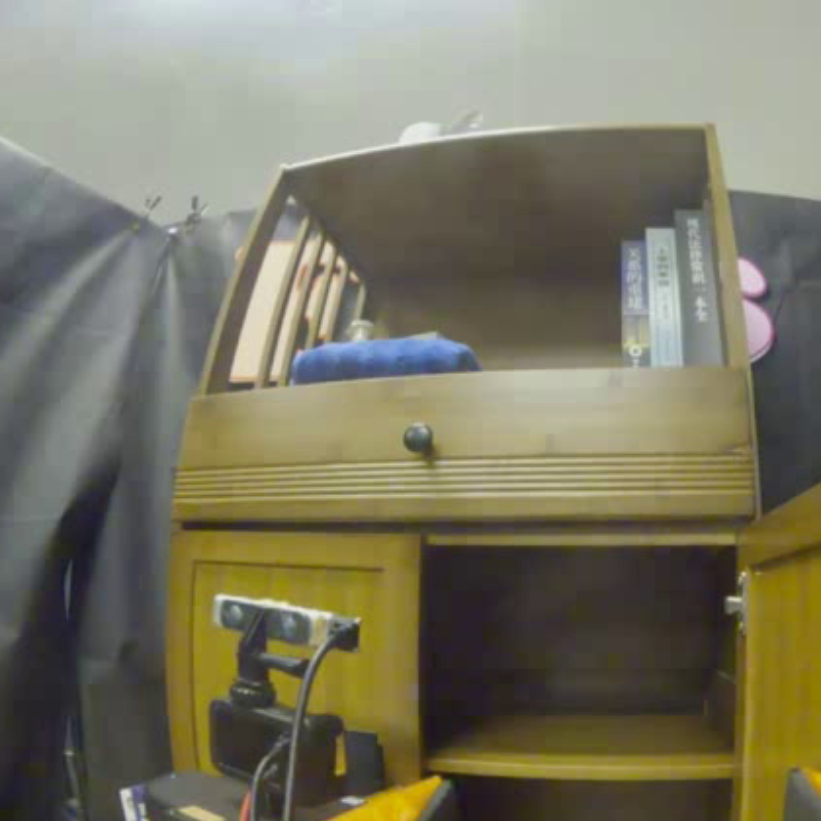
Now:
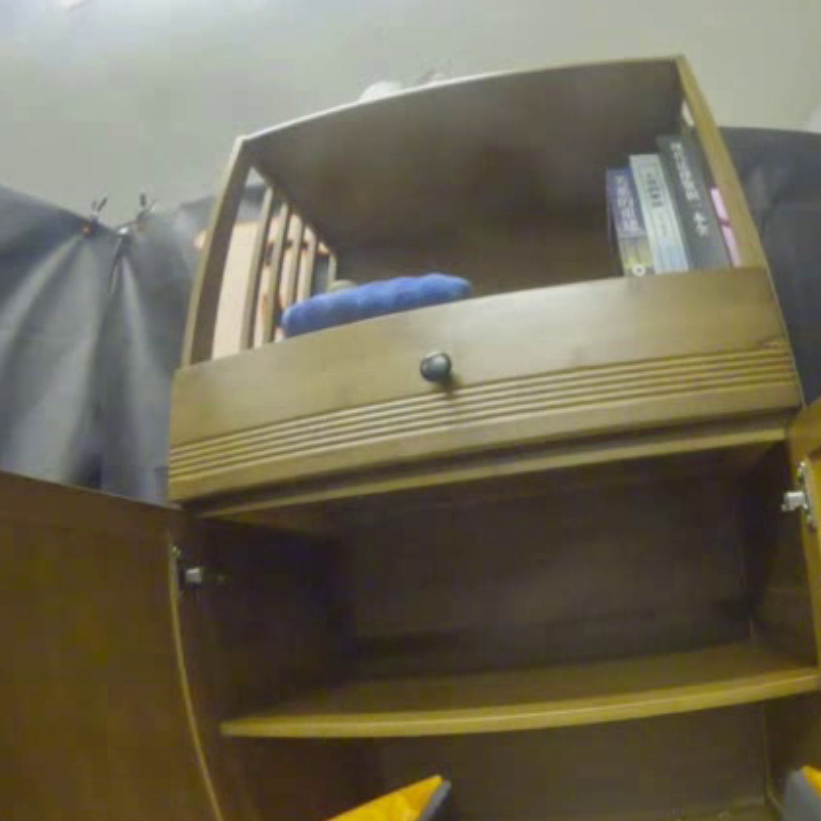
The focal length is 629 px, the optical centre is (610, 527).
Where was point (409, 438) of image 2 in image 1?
[389, 500]
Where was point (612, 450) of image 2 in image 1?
[570, 534]
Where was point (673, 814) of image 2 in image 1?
out of view
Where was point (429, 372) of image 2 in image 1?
[411, 441]
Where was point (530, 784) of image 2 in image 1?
[472, 816]
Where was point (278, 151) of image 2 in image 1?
[315, 183]
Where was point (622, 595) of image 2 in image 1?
[584, 653]
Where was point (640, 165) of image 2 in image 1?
[654, 239]
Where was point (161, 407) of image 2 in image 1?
[179, 420]
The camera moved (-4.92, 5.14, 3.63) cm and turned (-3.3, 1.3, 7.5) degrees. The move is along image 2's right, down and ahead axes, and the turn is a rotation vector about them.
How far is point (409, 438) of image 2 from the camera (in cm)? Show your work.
Same point in image 1: (389, 500)
Lens distortion: too large to triangulate
Depth ≈ 48.4 cm
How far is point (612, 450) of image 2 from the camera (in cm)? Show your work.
Same point in image 1: (570, 534)
Lens distortion: too large to triangulate
Depth ≈ 49.7 cm
